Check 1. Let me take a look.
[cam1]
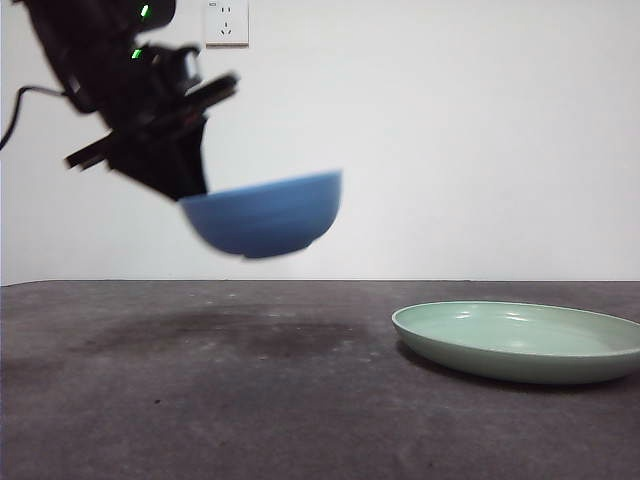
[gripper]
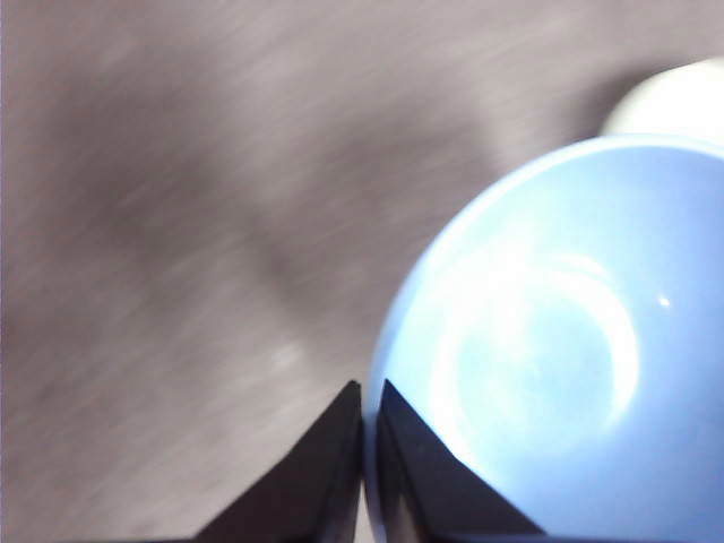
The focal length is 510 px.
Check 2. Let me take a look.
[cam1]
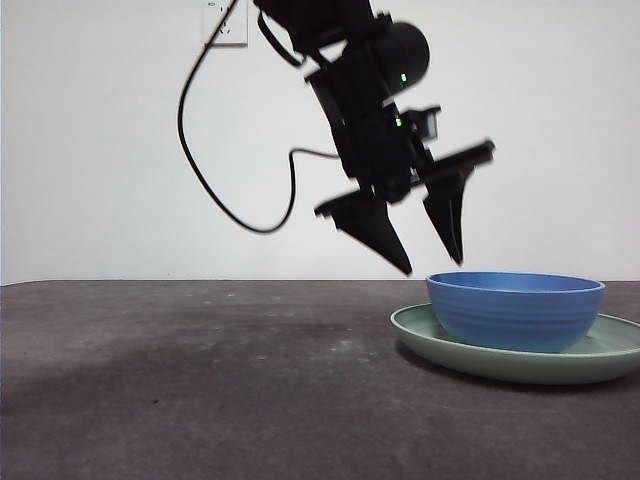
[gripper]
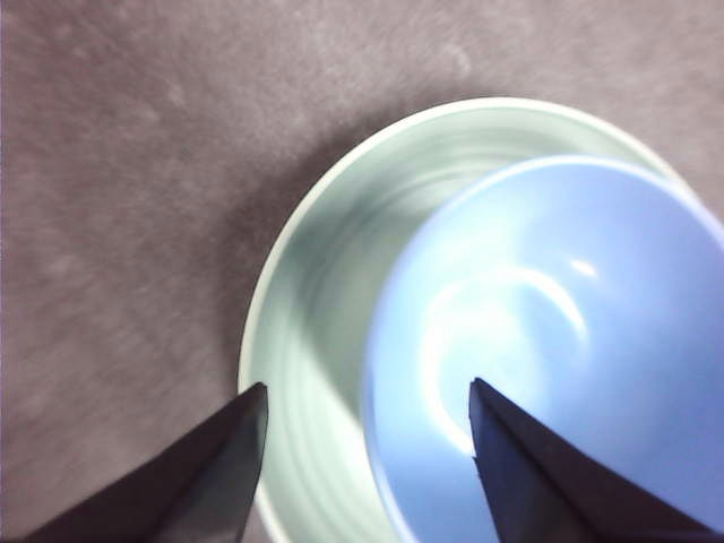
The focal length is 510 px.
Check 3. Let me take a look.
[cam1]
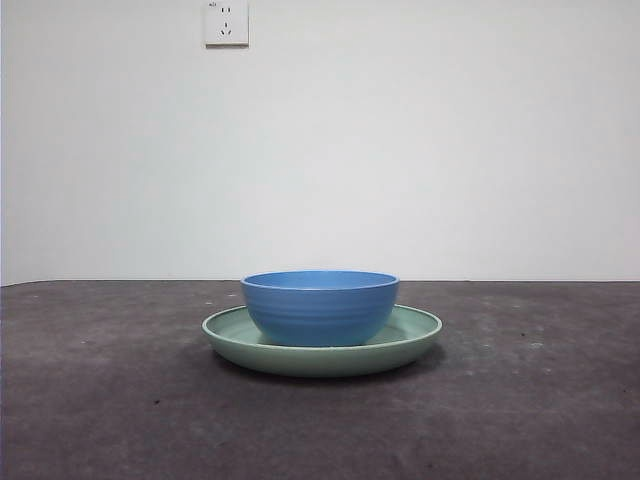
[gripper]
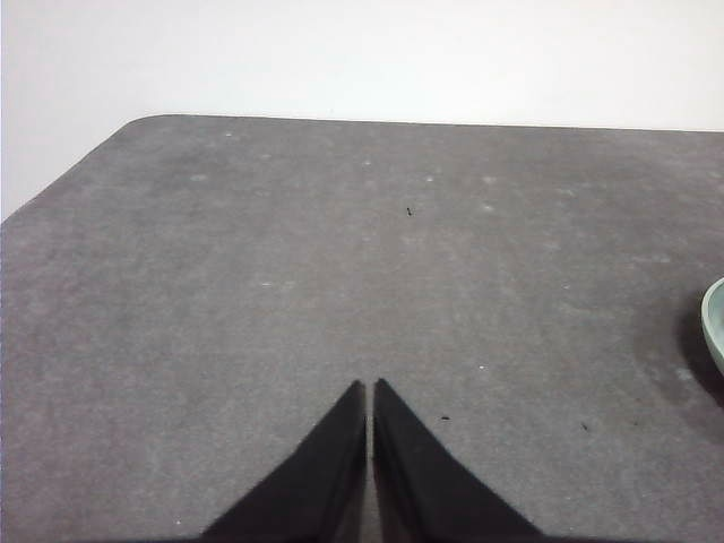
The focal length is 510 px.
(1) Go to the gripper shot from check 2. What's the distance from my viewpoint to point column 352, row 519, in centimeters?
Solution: 18
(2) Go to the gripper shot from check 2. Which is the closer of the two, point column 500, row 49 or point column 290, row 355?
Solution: point column 290, row 355
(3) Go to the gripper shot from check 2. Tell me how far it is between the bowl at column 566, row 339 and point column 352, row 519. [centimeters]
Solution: 11
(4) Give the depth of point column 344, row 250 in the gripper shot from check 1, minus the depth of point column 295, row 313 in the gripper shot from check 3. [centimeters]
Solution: -9
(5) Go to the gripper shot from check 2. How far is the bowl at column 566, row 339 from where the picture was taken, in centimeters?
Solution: 21
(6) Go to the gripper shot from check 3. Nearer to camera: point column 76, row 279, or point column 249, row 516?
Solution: point column 249, row 516
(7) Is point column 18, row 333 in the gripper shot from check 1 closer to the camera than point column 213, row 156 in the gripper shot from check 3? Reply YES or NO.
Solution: YES
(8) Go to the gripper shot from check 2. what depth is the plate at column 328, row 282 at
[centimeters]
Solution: 19
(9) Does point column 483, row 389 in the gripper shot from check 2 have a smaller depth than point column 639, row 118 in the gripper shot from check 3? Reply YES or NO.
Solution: YES
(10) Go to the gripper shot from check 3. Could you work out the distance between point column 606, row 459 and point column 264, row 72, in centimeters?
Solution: 58
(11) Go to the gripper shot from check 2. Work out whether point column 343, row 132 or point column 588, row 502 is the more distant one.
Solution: point column 343, row 132
